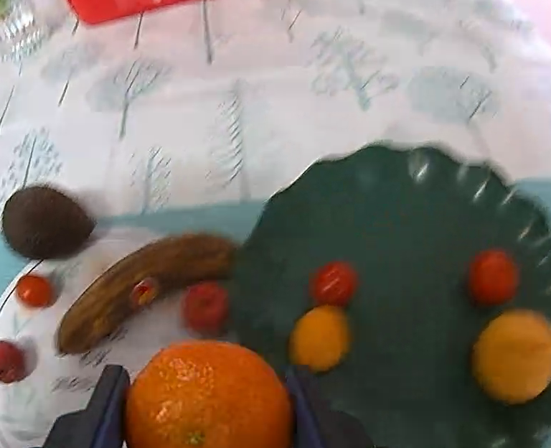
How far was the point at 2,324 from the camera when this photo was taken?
0.291 metres

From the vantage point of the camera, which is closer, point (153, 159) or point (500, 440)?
point (500, 440)

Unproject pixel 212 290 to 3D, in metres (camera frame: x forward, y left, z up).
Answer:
(0.270, 0.039, -0.041)

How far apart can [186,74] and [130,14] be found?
170 mm

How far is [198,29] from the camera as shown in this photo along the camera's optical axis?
1.546 ft

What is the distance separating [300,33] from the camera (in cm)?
44.9

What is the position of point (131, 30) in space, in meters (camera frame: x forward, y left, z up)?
(0.489, 0.170, 0.246)

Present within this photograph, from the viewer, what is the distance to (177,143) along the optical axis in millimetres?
374

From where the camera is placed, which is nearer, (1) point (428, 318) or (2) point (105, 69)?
(1) point (428, 318)

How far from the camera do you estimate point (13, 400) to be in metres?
0.259

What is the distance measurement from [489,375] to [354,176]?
6.52 inches

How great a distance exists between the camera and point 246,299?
267mm

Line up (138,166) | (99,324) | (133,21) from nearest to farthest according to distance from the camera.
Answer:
(99,324) < (138,166) < (133,21)

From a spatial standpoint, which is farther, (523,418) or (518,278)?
(518,278)

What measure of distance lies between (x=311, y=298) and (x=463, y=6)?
0.432 meters

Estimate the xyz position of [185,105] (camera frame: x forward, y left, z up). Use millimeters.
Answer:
(401, 83, 113)

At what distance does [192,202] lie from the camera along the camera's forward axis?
33.9 cm

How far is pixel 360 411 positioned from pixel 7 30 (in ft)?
2.017

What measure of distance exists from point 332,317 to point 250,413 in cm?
16.3

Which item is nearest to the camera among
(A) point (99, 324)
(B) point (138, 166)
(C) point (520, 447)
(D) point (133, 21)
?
(C) point (520, 447)

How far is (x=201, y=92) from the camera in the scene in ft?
1.341

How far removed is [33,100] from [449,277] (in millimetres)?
461

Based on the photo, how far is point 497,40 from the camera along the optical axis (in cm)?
43.2
